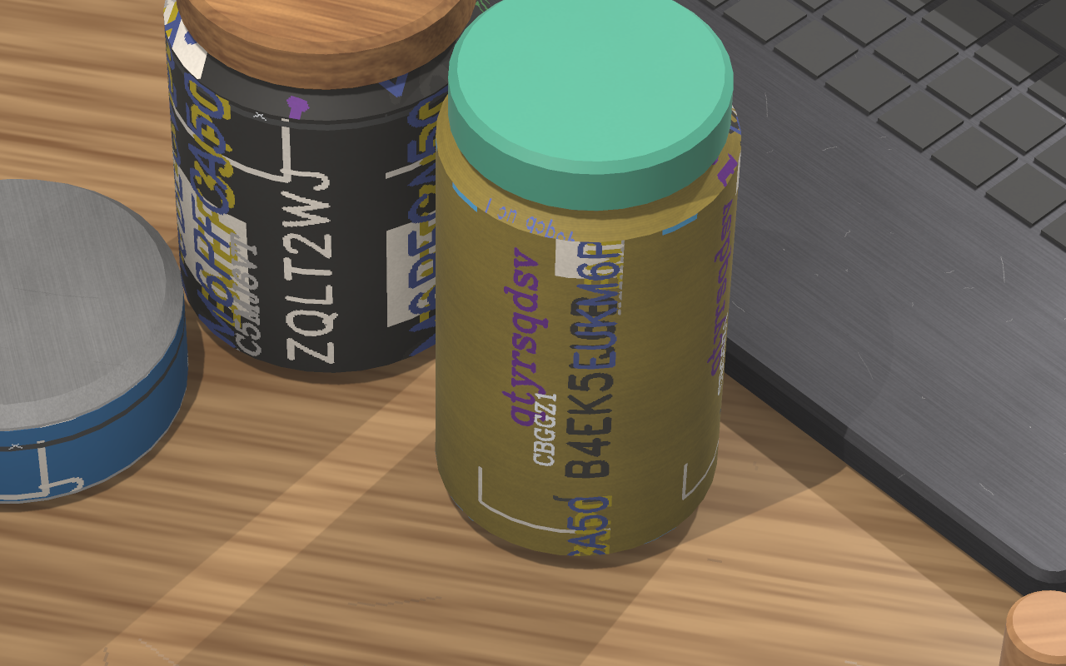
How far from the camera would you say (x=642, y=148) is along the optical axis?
0.870 meters

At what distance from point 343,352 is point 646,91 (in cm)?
14.1

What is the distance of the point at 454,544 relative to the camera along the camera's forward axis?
964 mm

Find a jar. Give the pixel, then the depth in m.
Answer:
(583, 270), 0.885 m

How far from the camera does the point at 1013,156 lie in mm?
1043

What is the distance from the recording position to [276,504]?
97.2 centimetres

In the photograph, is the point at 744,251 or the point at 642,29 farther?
the point at 744,251

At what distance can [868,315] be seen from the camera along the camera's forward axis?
1003 millimetres

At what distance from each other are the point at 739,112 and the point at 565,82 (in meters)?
0.176

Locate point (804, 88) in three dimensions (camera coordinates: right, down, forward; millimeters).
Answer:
(72, -65, 1061)

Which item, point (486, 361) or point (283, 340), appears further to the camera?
point (283, 340)

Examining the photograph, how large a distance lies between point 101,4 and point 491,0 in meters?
0.108

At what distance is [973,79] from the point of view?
3.489ft

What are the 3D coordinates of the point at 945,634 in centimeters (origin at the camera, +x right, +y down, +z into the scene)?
(9.8, 7.2, 94.8)

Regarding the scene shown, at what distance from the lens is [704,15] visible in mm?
1081

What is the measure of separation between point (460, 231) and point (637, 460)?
0.076 m

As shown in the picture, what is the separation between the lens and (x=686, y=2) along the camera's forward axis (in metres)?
1.084

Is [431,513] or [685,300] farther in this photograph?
[431,513]
